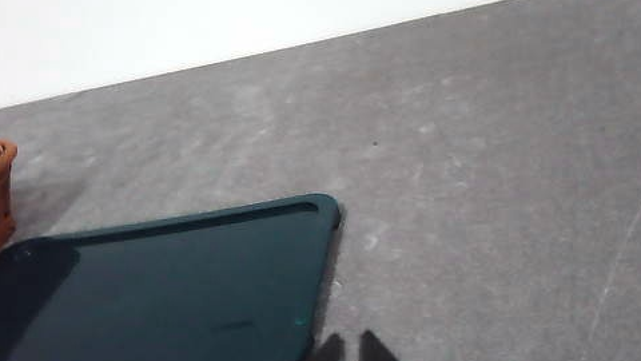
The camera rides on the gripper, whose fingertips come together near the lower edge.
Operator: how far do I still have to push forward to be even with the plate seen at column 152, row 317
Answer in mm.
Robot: 195 mm.
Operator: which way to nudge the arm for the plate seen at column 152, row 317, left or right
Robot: Left.
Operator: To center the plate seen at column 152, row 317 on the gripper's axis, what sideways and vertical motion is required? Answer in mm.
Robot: Left: 113 mm / down: 111 mm.
